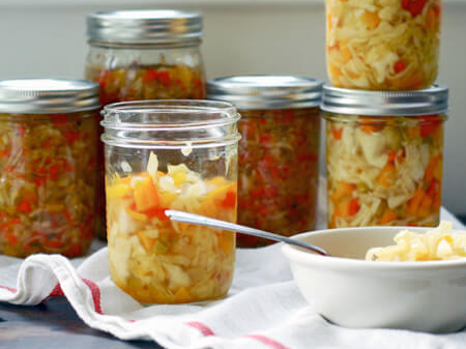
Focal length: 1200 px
the metal spoon z-depth	75.8 centimetres
depth order pixel x=230, y=57 vs pixel x=354, y=234 - farther	pixel x=230, y=57
distance camera to the silver metal jar lid at x=385, y=102	85.8 centimetres
depth to pixel x=237, y=22	105.5 centimetres
pixel x=205, y=141 observed depth	79.5 centimetres
pixel x=205, y=141 / the silver metal jar lid at x=385, y=102 distance	14.6 centimetres
